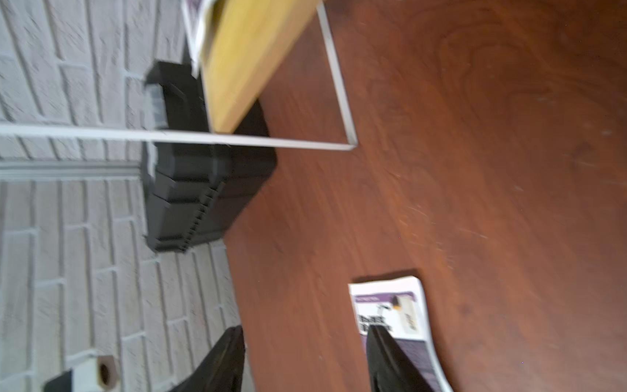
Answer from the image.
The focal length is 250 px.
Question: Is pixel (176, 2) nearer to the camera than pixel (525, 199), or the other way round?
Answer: pixel (525, 199)

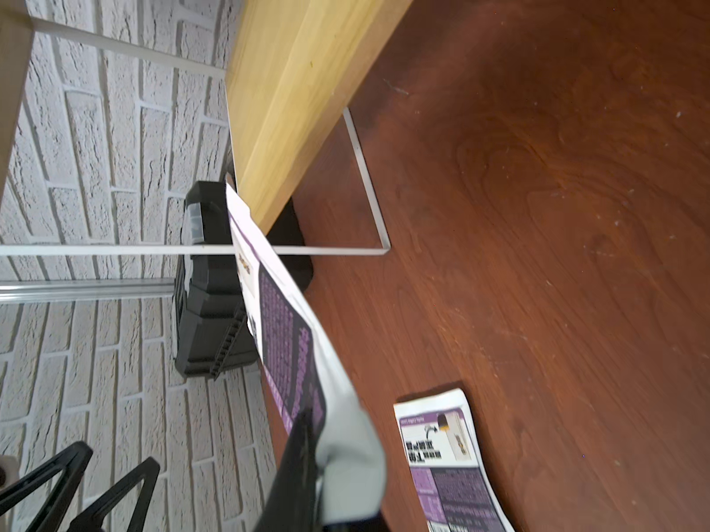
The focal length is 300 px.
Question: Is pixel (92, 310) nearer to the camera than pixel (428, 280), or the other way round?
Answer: pixel (428, 280)

